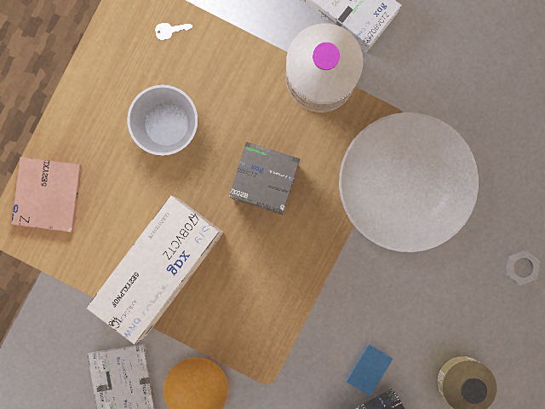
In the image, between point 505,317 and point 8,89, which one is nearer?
point 505,317

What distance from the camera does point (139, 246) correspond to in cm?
234.1

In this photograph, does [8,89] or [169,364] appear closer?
[169,364]

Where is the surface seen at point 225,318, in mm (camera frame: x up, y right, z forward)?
(-143, -59, 2553)

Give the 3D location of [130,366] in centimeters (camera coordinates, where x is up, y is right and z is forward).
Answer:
(-20.1, -17.6, 252.0)

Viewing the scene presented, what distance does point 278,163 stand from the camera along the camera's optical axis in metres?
2.345

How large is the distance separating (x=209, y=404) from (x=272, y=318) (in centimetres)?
14.4

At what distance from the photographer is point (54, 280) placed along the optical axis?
2.555 meters

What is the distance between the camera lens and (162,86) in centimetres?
246.6

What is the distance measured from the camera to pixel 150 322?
2340 millimetres

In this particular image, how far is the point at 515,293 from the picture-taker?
100.52 inches

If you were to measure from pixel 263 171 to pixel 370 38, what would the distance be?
0.776 ft

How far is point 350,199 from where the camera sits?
99.60 inches

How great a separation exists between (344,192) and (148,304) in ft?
1.057

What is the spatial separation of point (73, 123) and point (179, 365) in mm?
335

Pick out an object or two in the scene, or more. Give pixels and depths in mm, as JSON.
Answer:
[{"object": "box", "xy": [46, 194], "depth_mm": 2528}]

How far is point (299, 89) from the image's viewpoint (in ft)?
7.624

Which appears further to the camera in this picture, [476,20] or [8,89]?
[8,89]
